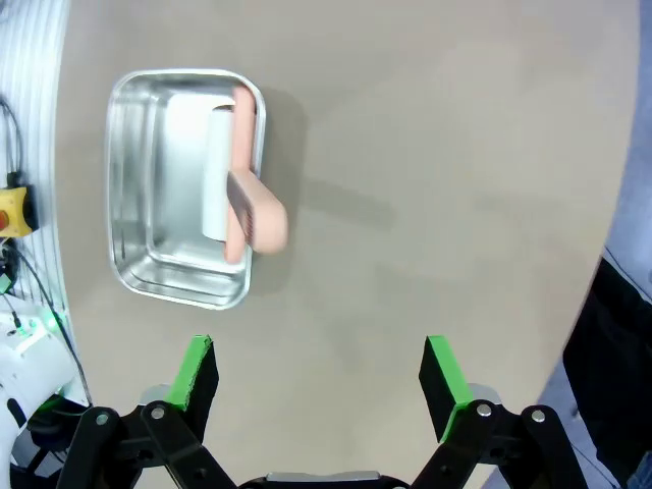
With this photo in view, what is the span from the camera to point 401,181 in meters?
0.310

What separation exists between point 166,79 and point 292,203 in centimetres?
15.1

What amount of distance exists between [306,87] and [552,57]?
0.757 feet

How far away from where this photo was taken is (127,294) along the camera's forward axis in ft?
1.180

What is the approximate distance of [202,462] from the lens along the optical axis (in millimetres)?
76

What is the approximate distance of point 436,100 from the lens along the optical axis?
0.286 m

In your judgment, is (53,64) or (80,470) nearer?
(80,470)

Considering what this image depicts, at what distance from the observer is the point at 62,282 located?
52.9cm

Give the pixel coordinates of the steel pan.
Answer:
[120, 183]

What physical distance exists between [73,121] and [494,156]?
16.10 inches

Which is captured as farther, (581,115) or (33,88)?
(33,88)

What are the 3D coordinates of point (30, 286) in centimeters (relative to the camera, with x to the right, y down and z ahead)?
(-56.2, 6.8, 53.6)

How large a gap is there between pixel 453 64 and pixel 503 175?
0.355ft

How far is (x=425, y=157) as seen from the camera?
0.992ft

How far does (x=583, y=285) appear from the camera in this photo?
1.103ft

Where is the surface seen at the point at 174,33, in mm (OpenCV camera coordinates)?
(-136, -195, 270)

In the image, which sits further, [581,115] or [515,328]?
[515,328]

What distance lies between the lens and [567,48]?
25.8cm
